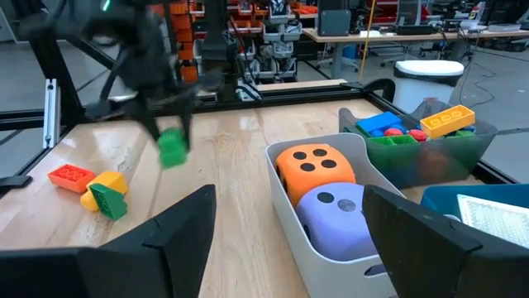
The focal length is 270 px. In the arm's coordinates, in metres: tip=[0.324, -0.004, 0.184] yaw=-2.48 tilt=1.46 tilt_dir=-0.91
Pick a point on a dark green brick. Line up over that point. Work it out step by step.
Dark green brick: at (109, 201)
Spot straight below the gripper: below the picture
Offset right in the picture ≈ -0.220 m
Offset up in the picture ≈ 0.186 m
Picture right, in the arm's axes = (cos(yaw), sin(yaw)) = (cos(-2.48), sin(-2.48)) = (-0.789, -0.614)
Picture up, in the arm's axes = (-sin(yaw), cos(yaw)) = (0.614, -0.789)
Move = offset right × picture right + offset up × picture up = -0.220 × (-0.789, -0.614) + 0.186 × (0.614, -0.789) = (0.288, -0.012) m
Goal = tip + move = (0.324, -0.004) + (0.288, -0.012) = (0.612, -0.016) m
Length of the move = √(0.288² + (-0.012)²) = 0.288 m
Already lined up (within 0.02 m)? 0.288 ≥ 0.02, so no
